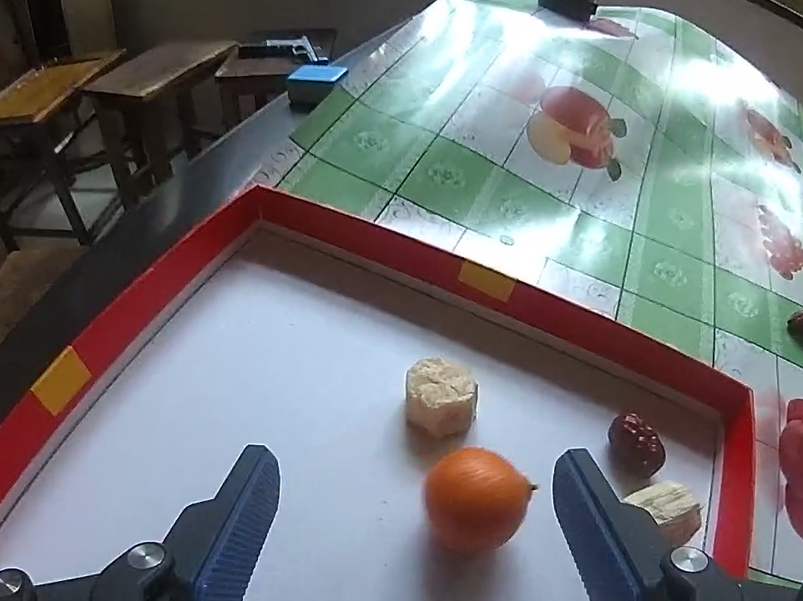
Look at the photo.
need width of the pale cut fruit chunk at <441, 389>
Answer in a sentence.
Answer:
From the image, the width of the pale cut fruit chunk at <441, 389> is estimated at 1.0 inches.
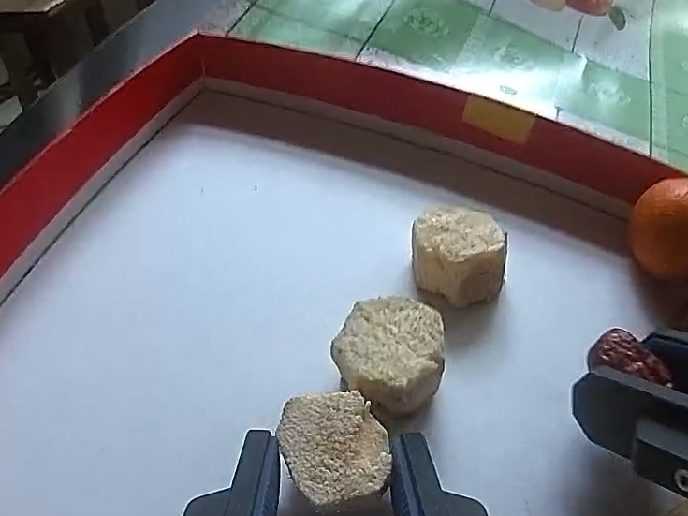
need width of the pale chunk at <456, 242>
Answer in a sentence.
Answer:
From the image, the width of the pale chunk at <456, 242> is estimated at 1.0 inches.
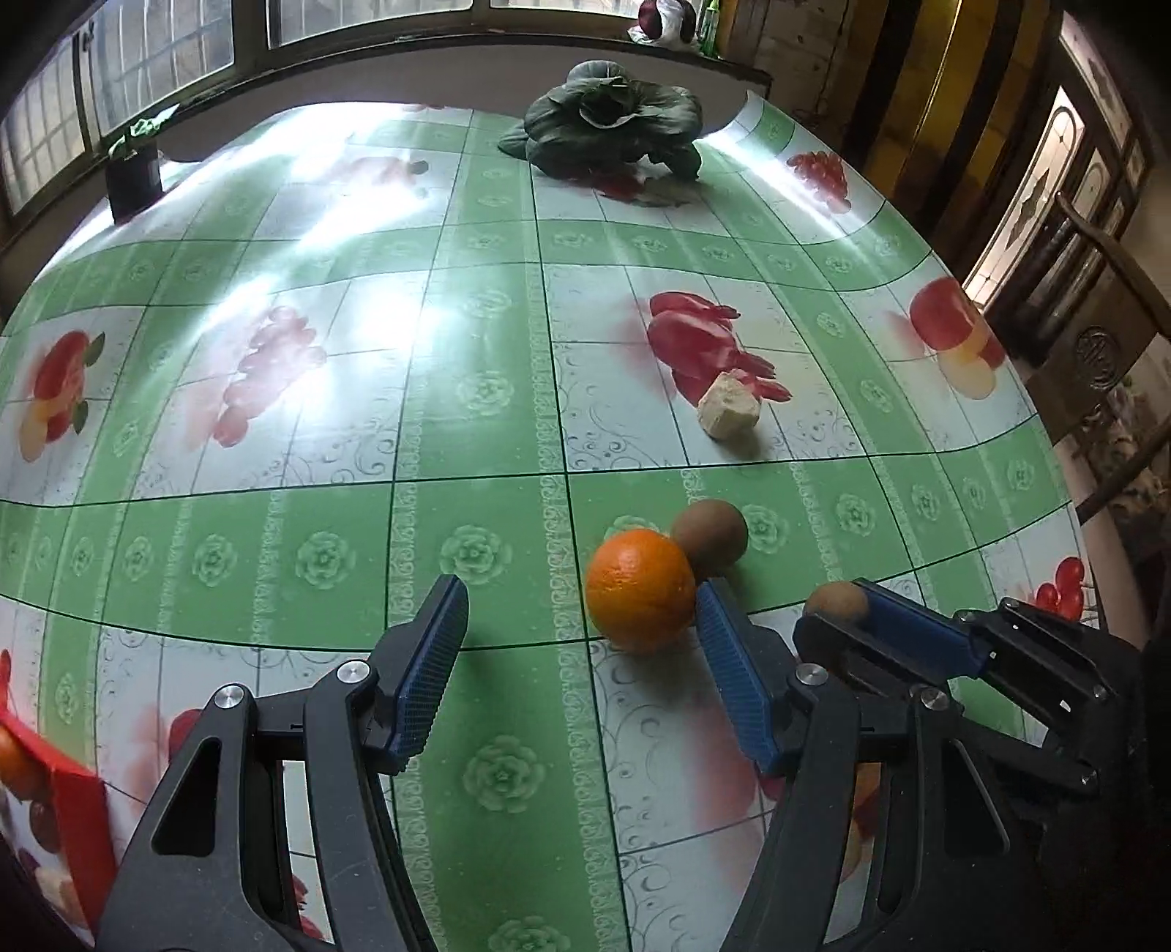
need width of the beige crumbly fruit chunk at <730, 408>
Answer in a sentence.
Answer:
From the image, the width of the beige crumbly fruit chunk at <730, 408> is estimated at 0.9 inches.
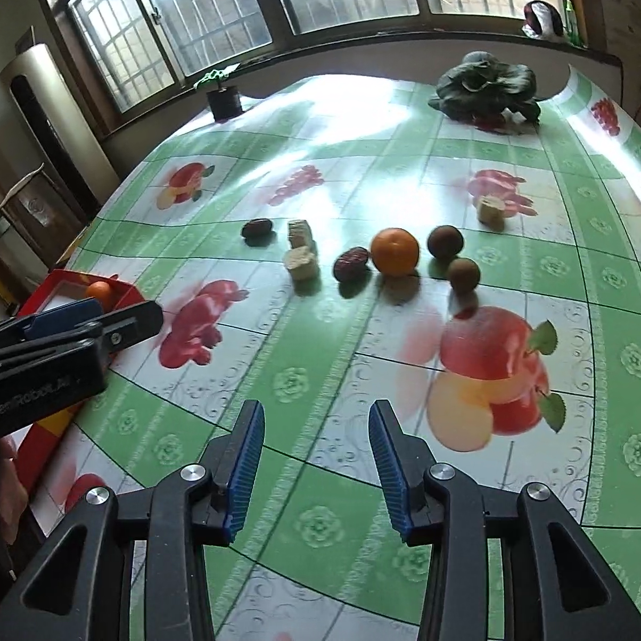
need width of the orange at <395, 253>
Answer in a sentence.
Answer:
From the image, the width of the orange at <395, 253> is estimated at 1.2 inches.
